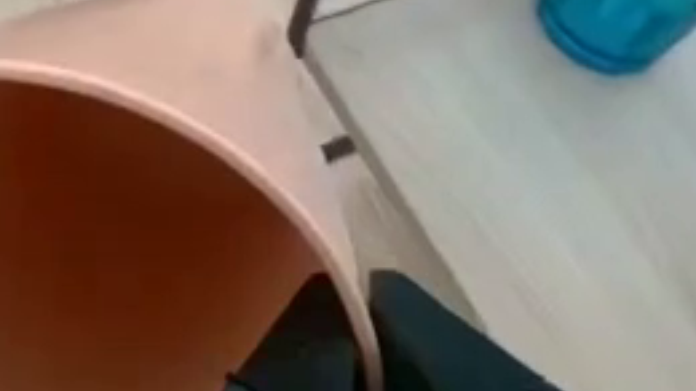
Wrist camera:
Query: Which is closest to the camera between pixel 600,167 and pixel 87,73?
Result: pixel 87,73
Query: Which is closest to the camera between pixel 555,255 and pixel 148,344?
Result: pixel 148,344
Query: Estimate depth: pixel 386,191.
Result: 34.1 centimetres
Query: What is the true 3D distance from pixel 386,191 to pixel 579,282?
Result: 8.0 centimetres
Query: depth from camera for pixel 432,148
Result: 34.8 centimetres
Query: How far from the camera would you say pixel 579,282 is?
Result: 33.7 centimetres
Query: how far is it pixel 555,255 to pixel 87,73
Result: 28.0 centimetres
